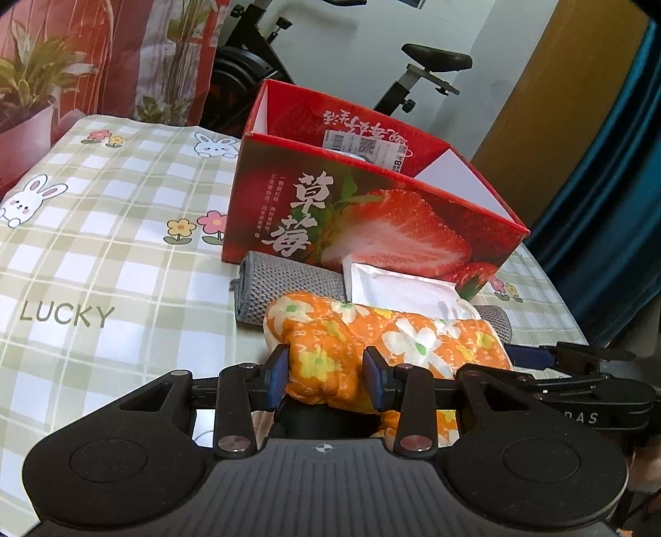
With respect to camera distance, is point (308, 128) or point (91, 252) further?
point (308, 128)

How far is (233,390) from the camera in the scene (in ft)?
0.273

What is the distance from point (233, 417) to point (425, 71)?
115.6 centimetres

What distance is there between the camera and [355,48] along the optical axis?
1034 mm

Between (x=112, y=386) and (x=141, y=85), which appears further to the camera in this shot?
(x=141, y=85)

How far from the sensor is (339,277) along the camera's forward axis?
281 mm

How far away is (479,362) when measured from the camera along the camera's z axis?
201 mm

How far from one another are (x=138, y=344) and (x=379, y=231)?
0.222 m

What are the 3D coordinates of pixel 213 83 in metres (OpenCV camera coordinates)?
(-0.404, -0.711, 0.908)

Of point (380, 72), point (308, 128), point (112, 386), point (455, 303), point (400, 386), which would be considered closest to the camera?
point (400, 386)

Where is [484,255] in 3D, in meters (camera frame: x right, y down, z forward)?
(0.177, -0.026, 0.309)

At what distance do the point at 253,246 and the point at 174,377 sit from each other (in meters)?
0.194

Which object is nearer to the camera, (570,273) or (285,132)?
(285,132)

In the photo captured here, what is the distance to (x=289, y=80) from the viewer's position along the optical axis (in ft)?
3.037

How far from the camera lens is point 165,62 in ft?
1.809

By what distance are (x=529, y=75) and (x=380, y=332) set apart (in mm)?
866

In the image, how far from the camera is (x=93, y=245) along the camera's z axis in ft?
0.769

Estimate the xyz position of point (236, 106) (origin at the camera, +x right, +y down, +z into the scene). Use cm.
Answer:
(-32.2, -63.2, 97.5)

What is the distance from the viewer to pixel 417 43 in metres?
0.988

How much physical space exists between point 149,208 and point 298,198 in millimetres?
180

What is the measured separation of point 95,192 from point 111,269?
0.424ft

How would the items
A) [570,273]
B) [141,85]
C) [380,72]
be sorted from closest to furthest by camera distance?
1. [141,85]
2. [570,273]
3. [380,72]

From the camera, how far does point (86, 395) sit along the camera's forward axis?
0.507ft
